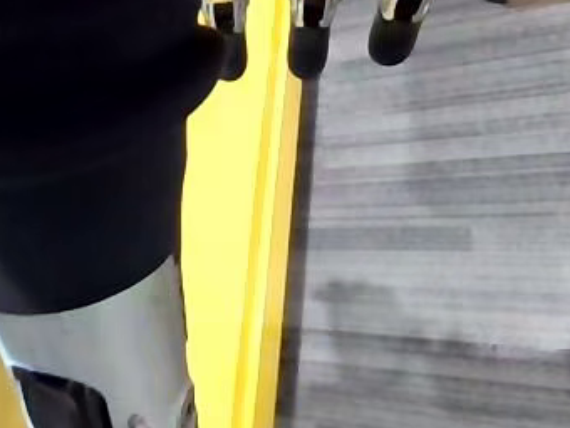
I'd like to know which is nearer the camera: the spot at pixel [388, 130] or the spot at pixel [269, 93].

the spot at pixel [269, 93]

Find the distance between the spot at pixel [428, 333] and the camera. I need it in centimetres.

59.8 centimetres

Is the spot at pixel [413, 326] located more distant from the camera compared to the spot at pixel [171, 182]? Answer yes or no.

yes

